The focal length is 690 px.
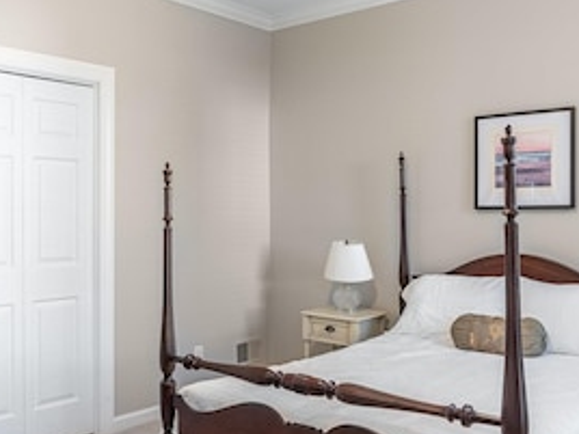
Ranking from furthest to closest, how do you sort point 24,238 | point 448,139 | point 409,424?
1. point 448,139
2. point 24,238
3. point 409,424

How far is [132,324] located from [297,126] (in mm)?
1828

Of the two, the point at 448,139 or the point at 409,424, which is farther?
the point at 448,139

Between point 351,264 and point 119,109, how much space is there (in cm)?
167

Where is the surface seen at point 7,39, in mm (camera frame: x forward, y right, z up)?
(3427, -1453, 912)

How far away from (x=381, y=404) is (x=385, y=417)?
0.24 meters

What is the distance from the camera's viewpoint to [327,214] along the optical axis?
479 cm

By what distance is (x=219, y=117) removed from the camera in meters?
4.68

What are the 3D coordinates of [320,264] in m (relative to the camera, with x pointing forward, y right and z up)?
(4.82, 0.20, -0.33)

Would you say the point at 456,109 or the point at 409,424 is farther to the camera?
the point at 456,109

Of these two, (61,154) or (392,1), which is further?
(392,1)

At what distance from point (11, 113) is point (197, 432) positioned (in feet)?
6.48

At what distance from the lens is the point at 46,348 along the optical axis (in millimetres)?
3742

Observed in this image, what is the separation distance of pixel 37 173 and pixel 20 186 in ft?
0.43

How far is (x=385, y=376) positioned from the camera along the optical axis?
9.53ft

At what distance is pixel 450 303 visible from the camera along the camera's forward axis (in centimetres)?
384

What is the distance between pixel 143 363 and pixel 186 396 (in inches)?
59.9

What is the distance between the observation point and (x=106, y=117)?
3924mm

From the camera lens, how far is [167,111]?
431 cm

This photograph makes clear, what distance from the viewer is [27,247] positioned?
3630 millimetres

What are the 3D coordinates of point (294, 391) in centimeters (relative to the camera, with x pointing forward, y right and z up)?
(249, 1, -62)

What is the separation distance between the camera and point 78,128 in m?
3.87

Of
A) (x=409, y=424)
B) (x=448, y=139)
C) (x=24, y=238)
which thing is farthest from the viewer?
(x=448, y=139)
